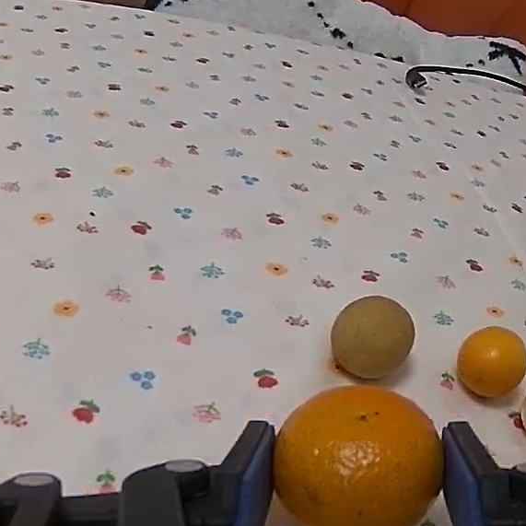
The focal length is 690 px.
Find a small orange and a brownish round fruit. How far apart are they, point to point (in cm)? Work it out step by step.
Small orange: at (491, 360), depth ≈ 22.5 cm
Brownish round fruit: at (372, 336), depth ≈ 21.3 cm
Offset in the image plane ≈ 4.1 cm
Depth offset = 22.5 - 21.3 = 1.2 cm
Distance = √(offset in the image plane² + depth offset²) = √(4.1² + 1.2²) = 4.3 cm
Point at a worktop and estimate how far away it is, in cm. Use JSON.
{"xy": [19, 212], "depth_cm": 22.9}
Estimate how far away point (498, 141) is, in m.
0.427
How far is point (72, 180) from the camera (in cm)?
25.3
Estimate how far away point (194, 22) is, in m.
0.428
